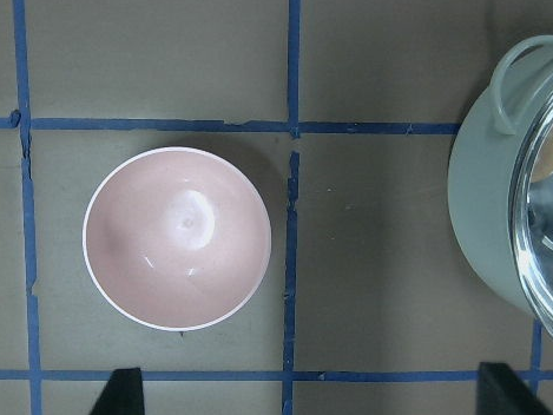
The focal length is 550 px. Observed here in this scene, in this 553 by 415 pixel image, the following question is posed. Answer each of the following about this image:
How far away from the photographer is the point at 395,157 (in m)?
0.496

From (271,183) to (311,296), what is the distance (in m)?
0.114

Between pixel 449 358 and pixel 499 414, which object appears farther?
pixel 449 358

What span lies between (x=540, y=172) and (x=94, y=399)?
45.0 cm

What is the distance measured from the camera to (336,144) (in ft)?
1.610

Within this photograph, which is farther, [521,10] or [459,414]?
[459,414]

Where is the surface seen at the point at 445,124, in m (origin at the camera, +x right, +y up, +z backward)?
(0.152, 0.075, -0.492)

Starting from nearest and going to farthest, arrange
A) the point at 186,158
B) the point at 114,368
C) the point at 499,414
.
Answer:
the point at 499,414 < the point at 186,158 < the point at 114,368

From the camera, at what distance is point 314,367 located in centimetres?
53.0

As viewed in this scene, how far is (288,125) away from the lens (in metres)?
0.486

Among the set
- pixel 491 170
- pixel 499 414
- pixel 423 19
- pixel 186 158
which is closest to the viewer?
pixel 499 414

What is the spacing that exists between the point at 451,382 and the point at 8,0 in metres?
0.534

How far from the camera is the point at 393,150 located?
494 mm

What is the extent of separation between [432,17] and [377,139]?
4.58 inches

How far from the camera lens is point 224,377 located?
52.8 centimetres

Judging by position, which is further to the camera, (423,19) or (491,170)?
(423,19)

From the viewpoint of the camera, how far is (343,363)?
53.0 cm

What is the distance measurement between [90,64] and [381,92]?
0.845 feet

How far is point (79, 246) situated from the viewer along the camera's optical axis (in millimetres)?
497

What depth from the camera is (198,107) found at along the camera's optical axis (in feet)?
1.571

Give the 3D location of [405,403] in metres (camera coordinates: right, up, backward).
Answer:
(0.124, -0.190, -0.541)

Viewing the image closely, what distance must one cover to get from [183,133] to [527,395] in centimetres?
39.6

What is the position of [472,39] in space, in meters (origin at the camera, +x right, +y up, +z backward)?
(0.173, 0.149, -0.479)
